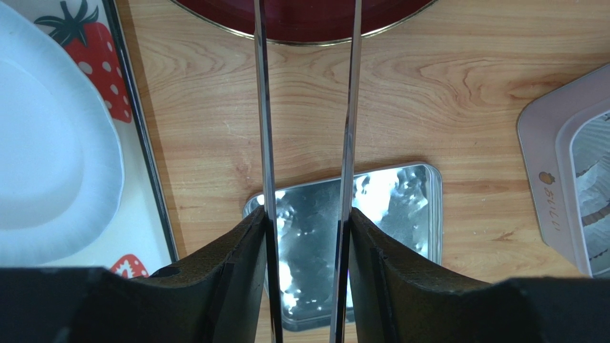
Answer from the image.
tcp to the white plate at x=50, y=157 along the approach axis, how far
Roughly is fine. Answer: 84 mm
Side offset from my fingertips to the white plate at x=50, y=157? Roughly is fine. Answer: left 207 mm
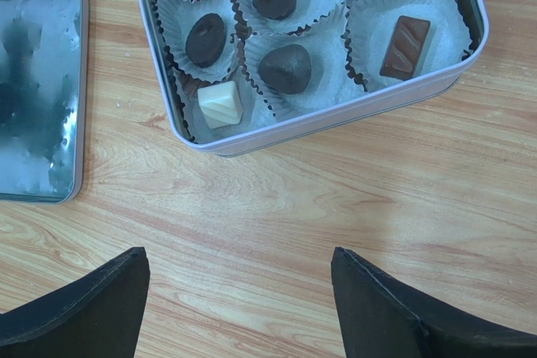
tcp to the square silver tin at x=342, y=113 along the approach axis, how far
Roughly is fine. Answer: 113 mm
Side offset from my fingertips to the square silver tin? Roughly is fine. Answer: right 61 mm
